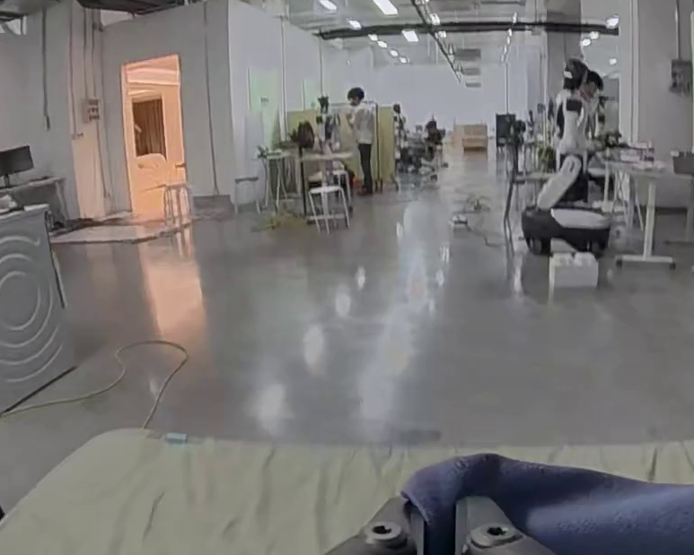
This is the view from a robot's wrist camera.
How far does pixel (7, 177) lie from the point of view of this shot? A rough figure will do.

About 589 cm

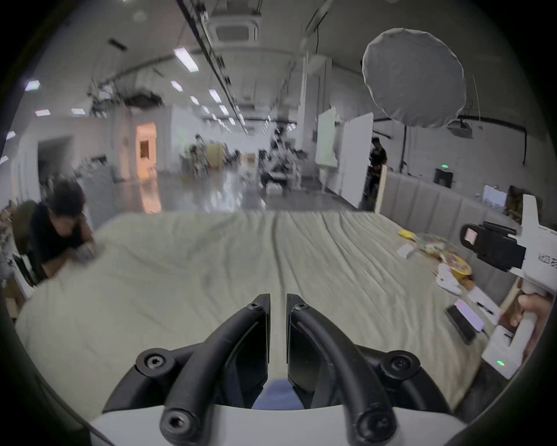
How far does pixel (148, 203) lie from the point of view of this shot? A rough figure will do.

About 273 cm

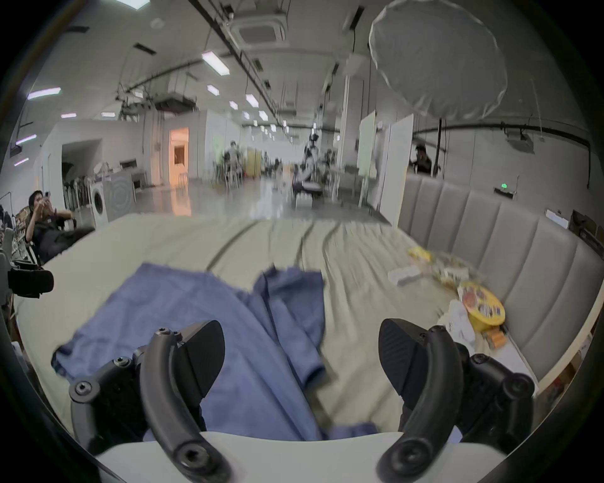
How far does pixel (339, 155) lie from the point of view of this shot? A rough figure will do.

About 520 cm

